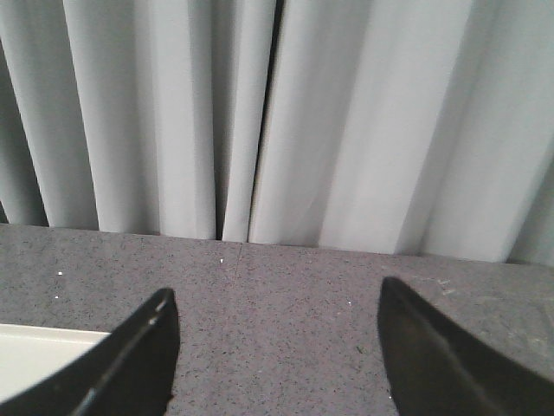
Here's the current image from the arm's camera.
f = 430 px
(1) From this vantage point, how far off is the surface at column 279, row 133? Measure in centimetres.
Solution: Around 58.2cm.
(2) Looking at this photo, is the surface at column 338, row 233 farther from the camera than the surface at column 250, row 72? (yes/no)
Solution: Yes.
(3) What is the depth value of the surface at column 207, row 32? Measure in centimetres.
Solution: Around 51.9cm.
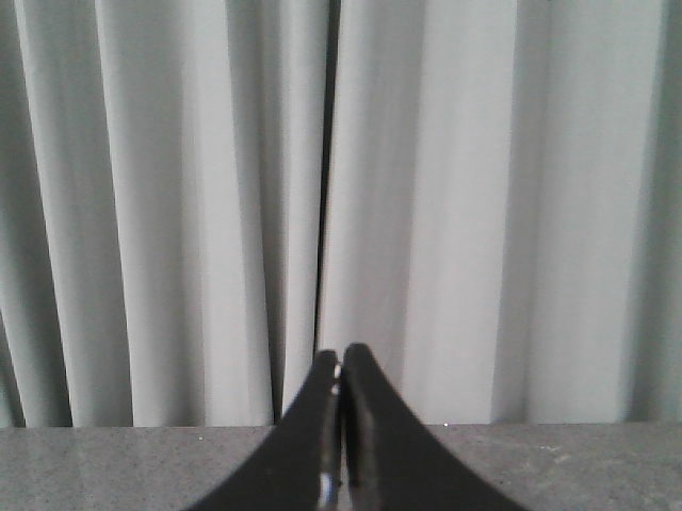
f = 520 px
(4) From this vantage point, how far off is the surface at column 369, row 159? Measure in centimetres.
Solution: Around 63.5cm.
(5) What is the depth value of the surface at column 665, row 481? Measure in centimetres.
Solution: Around 57.2cm.
